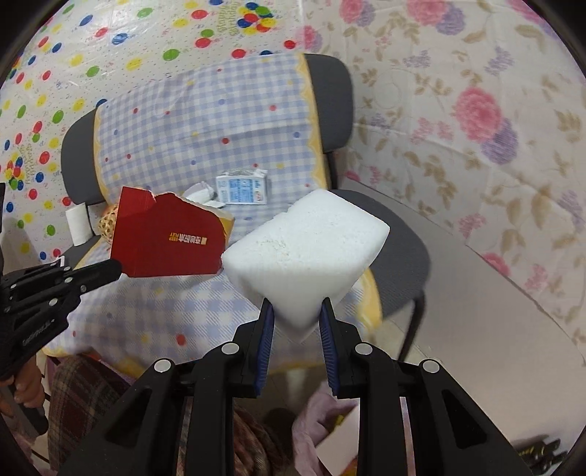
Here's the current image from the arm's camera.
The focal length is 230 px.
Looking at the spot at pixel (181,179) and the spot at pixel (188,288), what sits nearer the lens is the spot at pixel (188,288).
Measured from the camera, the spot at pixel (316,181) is 0.496 m away.
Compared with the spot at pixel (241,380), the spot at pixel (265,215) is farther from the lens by 0.354 m.
